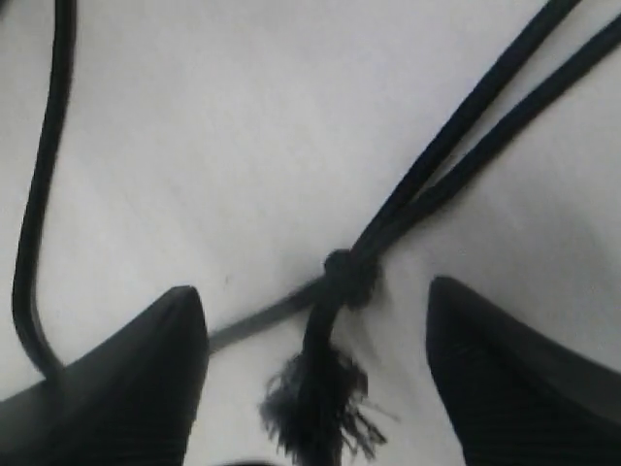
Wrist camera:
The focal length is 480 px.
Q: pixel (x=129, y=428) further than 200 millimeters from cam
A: no
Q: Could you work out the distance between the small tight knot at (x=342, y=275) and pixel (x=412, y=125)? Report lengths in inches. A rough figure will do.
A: 2 inches
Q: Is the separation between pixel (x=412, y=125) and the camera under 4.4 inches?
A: no
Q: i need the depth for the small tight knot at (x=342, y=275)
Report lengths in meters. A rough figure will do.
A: 0.16 meters
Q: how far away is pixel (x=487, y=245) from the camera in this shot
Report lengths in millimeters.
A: 156 millimeters
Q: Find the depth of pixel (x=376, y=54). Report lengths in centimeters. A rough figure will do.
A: 17 centimeters
